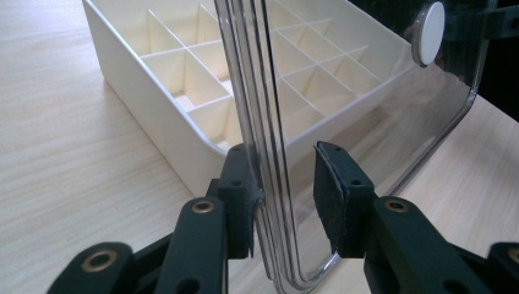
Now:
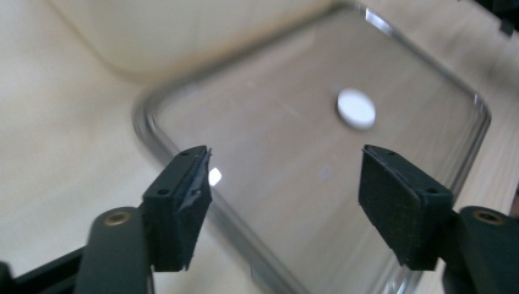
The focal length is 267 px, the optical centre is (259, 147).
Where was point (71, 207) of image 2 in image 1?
out of view
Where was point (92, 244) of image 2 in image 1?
on the gripper
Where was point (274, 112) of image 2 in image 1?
hidden
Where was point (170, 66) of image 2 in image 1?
hidden
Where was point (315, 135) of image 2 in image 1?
hidden
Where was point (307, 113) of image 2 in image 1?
hidden
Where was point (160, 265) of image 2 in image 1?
on the gripper
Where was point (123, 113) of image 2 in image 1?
hidden
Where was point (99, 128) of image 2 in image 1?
hidden
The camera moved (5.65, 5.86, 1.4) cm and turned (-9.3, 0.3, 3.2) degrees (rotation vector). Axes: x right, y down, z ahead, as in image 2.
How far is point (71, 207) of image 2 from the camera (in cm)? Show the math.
Same point in image 1: out of view, so can't triangulate
Estimated depth ~ 14.5 cm
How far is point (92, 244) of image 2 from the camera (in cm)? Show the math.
Same point in image 1: it moves with the camera, so can't triangulate
Estimated depth ~ 5.5 cm
